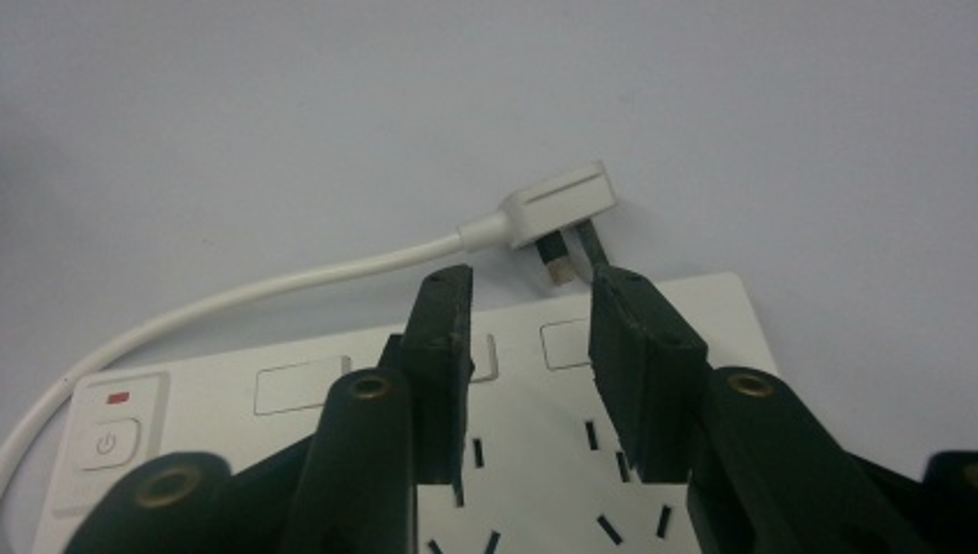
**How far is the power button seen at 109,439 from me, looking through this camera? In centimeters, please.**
14.7 cm

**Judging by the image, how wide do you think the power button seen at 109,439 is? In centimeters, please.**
1.3 cm

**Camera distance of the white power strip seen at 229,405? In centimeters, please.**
15.0 cm

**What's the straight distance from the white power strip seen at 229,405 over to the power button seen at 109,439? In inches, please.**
1.4 in

